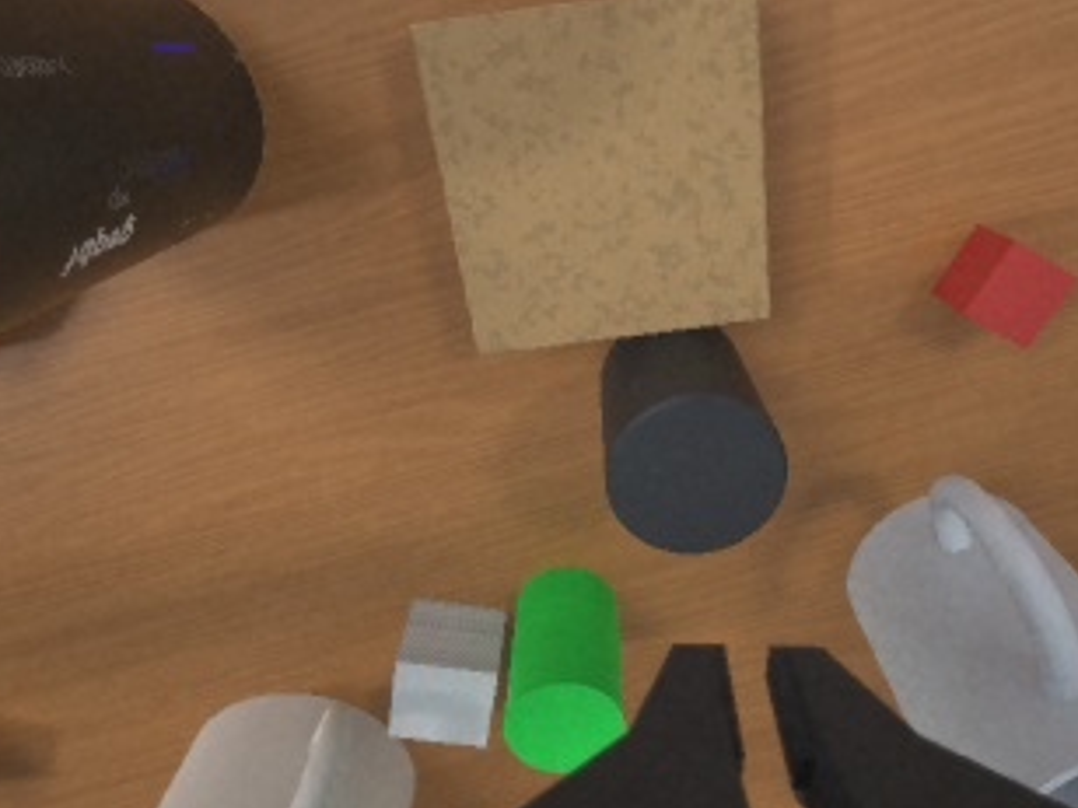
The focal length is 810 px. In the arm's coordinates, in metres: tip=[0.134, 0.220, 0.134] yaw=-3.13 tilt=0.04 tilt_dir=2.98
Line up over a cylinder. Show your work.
Cylinder: pixel (687, 442)
Going straight down, the gripper lands at: (684, 430)
Offset right in the picture ≈ 0.001 m
Offset up in the picture ≈ -0.004 m
Picture right, in the arm's axes = (cos(yaw), sin(yaw)) = (cos(-3.13), sin(-3.13)) = (-1.000, -0.012)
Picture up, in the arm's axes = (-sin(yaw), cos(yaw)) = (0.012, -1.000)
Move = offset right · picture right + offset up · picture up = 0.001 · (-1.000, -0.012) + (-0.004) · (0.012, -1.000) = (-0.001, 0.004) m
New position = tip + move = (0.134, 0.220) + (-0.001, 0.004) = (0.133, 0.224) m
Distance to move = √((-0.001)² + 0.004²) = 0.004 m
Lined up to begin with (within 0.02 m)? 0.004 < 0.02, so yes
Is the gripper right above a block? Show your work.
Block: pixel (1002, 285)
Going straight down, the gripper lands at: (684, 430)
Offset right in the picture ≈ 0.092 m
Offset up in the picture ≈ 0.025 m
Picture right, in the arm's axes = (cos(yaw), sin(yaw)) = (cos(-3.13), sin(-3.13)) = (-1.000, -0.012)
Picture up, in the arm's axes = (-sin(yaw), cos(yaw)) = (0.012, -1.000)
Move = offset right · picture right + offset up · picture up = 0.092 · (-1.000, -0.012) + 0.025 · (0.012, -1.000) = (-0.092, -0.026) m
New position = tip + move = (0.134, 0.220) + (-0.092, -0.026) = (0.042, 0.194) m
Distance to move = √((-0.092)² + (-0.026)²) = 0.096 m
Lined up (within 0.02 m)? 0.096 ≥ 0.02, so no
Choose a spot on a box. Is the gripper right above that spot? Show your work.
Box: pixel (603, 162)
Going straight down, the gripper lands at: (684, 430)
Offset right in the picture ≈ -0.019 m
Offset up in the picture ≈ 0.055 m
Picture right, in the arm's axes = (cos(yaw), sin(yaw)) = (cos(-3.13), sin(-3.13)) = (-1.000, -0.012)
Picture up, in the arm's axes = (-sin(yaw), cos(yaw)) = (0.012, -1.000)
Move = offset right · picture right + offset up · picture up = -0.019 · (-1.000, -0.012) + 0.055 · (0.012, -1.000) = (0.020, -0.055) m
New position = tip + move = (0.134, 0.220) + (0.020, -0.055) = (0.154, 0.165) m
Distance to move = √(0.020² + (-0.055)²) = 0.059 m
Lined up (within 0.02 m)? 0.059 ≥ 0.02, so no
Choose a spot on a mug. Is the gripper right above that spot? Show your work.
Mug: pixel (1058, 715)
Going straight down, the gripper lands at: (684, 430)
Offset right in the picture ≈ 0.090 m
Offset up in the picture ≈ -0.059 m
Picture right, in the arm's axes = (cos(yaw), sin(yaw)) = (cos(-3.13), sin(-3.13)) = (-1.000, -0.012)
Picture up, in the arm's axes = (-sin(yaw), cos(yaw)) = (0.012, -1.000)
Move = offset right · picture right + offset up · picture up = 0.090 · (-1.000, -0.012) + (-0.059) · (0.012, -1.000) = (-0.091, 0.058) m
New position = tip + move = (0.134, 0.220) + (-0.091, 0.058) = (0.043, 0.278) m
Distance to move = √((-0.091)² + 0.058²) = 0.108 m
Lined up (within 0.02 m)? 0.108 ≥ 0.02, so no
